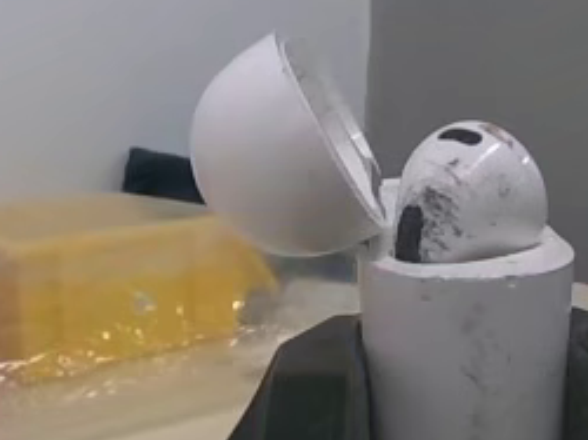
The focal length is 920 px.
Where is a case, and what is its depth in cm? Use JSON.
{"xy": [464, 372], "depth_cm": 8.1}
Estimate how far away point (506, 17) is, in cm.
80.7
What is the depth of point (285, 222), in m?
0.083
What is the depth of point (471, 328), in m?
0.080
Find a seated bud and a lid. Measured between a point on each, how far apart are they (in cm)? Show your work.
Seated bud: at (459, 196), depth ≈ 8.2 cm
Lid: at (278, 144), depth ≈ 8.0 cm
Gap in the image plane ≈ 1.6 cm
Depth gap = 8.2 − 8.0 = 0.2 cm
Distance = √(gap in the image plane² + depth gap²) = √(1.6² + 0.2²) = 1.6 cm
